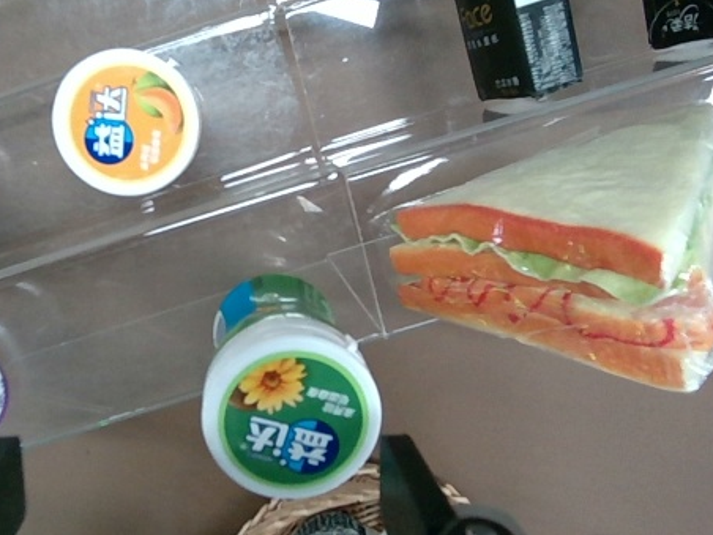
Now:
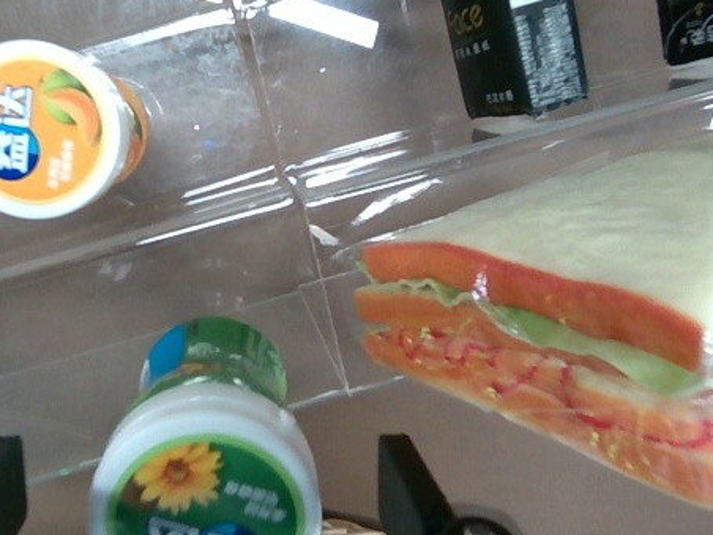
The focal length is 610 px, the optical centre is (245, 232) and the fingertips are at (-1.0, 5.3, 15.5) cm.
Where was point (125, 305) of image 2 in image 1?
[197, 268]
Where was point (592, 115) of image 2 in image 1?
[586, 96]
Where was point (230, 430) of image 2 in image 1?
[310, 348]
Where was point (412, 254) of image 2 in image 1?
[440, 215]
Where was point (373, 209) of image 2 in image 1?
[400, 181]
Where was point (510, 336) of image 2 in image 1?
[522, 274]
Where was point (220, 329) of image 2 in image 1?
[280, 282]
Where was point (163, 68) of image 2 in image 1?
[214, 64]
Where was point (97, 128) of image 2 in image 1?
[180, 119]
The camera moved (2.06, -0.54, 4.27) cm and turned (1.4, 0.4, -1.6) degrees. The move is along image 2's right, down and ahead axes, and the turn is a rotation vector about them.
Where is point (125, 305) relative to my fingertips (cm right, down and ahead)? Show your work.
Same point in image 1: (197, 268)
Lens distortion: small
Without the rotation = (197, 268) rotated by (-1.4, -0.4, 1.6) degrees = (191, 282)
Shift in x = 191 − 125 = 66 px
Pixels from centre = 191 − 245 = -54 px
Depth = (focal length × move right − pixels from centre × move ahead) ÷ shift = (610 × 2.06 − (-54) × 4.27) ÷ 66 = (1256.6 − (-230.58)) ÷ 66 = 1487.18 ÷ 66 = 22.5 cm
Right of the camera = (x − centre x) × depth ÷ focal length = (125 − 245) × 22.5 ÷ 610 = -4.4 cm
Down from the camera = (y − centre y) × depth ÷ focal length = (305 − 232) × 22.5 ÷ 610 = 2.7 cm
Offset = (right, down, depth) − fingertips = (-4.4, 2.7, 22.5) − (-1.0, 5.3, 15.5) = (-3.4, -2.6, 7.0) cm
Between the fingers? no
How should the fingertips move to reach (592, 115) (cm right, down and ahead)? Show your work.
Same point in image 1: (586, 96)
Lens distortion: small, but the shift is too small to rely on once the turn is undone
Estimated depth ≈ 21.0 cm
Right of the camera ≈ 12.1 cm
Down from the camera ≈ -4.1 cm
Offset = (right, down, depth) − fingertips = (12.1, -4.1, 21.0) − (-1.0, 5.3, 15.5) = (13.1, -9.4, 5.5) cm
Between the fingers? no
